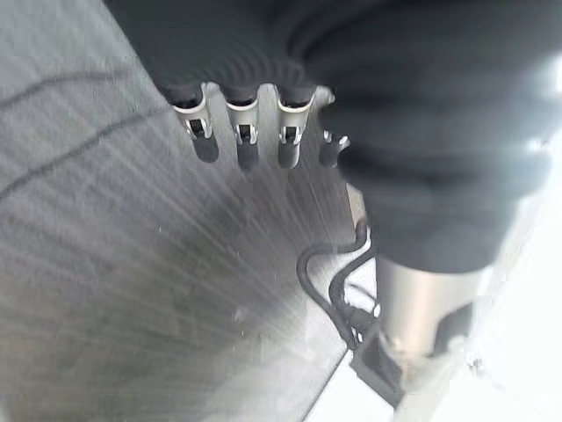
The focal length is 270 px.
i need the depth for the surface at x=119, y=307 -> ~76.2 centimeters
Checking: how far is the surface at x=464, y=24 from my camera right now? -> ~4.7 centimeters
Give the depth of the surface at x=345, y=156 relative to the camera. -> ~7.1 centimeters
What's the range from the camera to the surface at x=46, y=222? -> ~56.6 centimeters
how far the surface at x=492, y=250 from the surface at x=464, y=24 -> ~4.9 centimeters
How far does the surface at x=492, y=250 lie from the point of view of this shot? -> ~6.7 centimeters
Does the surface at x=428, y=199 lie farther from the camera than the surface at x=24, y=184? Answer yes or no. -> no
